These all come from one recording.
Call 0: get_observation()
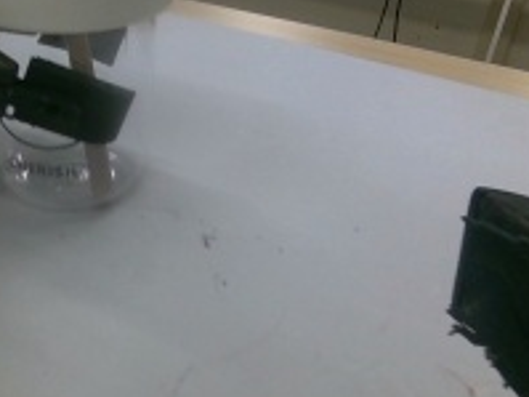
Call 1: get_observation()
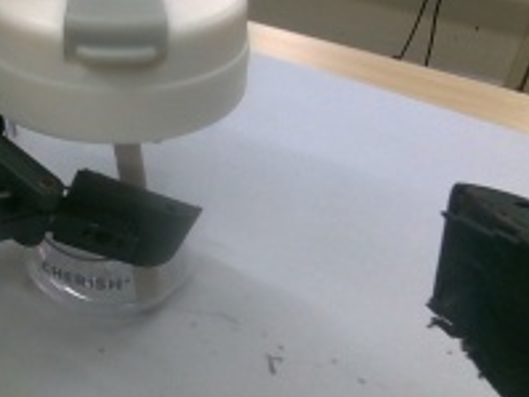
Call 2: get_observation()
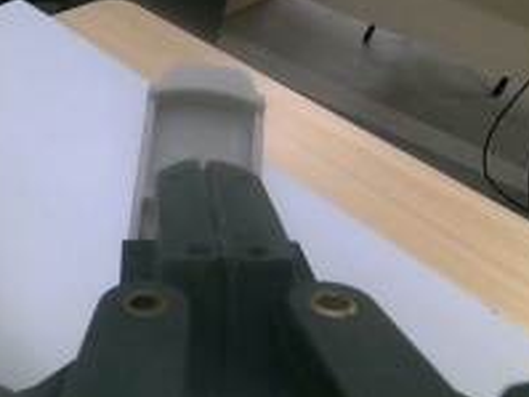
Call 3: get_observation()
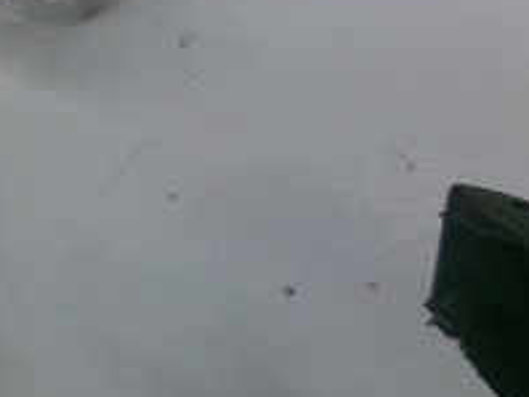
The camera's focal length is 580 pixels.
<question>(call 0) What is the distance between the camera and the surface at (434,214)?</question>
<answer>~0.269 m</answer>
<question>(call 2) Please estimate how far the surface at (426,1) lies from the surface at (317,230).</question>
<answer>~1.189 m</answer>
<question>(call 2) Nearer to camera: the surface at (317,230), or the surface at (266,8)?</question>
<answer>the surface at (317,230)</answer>
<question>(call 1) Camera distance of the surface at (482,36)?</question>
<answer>~1.426 m</answer>
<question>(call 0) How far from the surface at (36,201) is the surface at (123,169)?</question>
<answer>~0.048 m</answer>
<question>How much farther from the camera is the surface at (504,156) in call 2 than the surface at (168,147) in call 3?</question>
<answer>1.390 m</answer>
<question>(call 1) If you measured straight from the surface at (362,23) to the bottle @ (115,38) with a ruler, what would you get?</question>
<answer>~1.452 m</answer>
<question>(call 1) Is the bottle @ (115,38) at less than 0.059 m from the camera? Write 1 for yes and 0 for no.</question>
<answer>0</answer>
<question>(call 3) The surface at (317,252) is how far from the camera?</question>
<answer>~0.170 m</answer>
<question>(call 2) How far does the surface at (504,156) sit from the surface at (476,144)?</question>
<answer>~0.067 m</answer>
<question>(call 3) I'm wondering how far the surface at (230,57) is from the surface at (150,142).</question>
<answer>~0.059 m</answer>
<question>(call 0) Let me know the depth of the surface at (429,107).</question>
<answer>~0.357 m</answer>
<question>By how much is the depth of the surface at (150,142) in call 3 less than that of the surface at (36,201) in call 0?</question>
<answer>0.039 m</answer>
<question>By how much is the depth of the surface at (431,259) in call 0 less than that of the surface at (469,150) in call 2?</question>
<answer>1.353 m</answer>
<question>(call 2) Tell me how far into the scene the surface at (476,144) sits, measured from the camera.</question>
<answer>~1.615 m</answer>
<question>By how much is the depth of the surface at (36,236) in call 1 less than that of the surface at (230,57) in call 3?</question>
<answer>0.090 m</answer>
